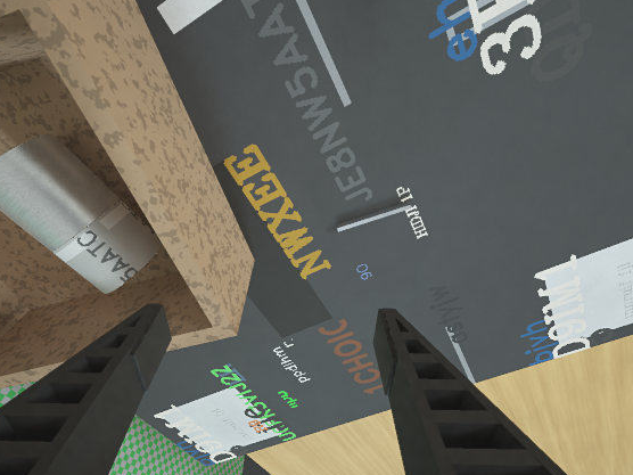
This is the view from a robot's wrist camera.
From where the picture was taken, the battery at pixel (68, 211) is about 4.6 inches away.
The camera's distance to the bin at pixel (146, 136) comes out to 3.8 inches.
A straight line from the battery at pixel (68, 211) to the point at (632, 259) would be 10.7 inches long.
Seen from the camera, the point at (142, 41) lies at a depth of 4.2 inches.
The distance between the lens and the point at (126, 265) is 5.1 inches.
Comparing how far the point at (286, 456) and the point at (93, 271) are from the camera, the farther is the point at (286, 456).
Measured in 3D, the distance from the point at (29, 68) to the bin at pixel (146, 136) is 2.8 inches.
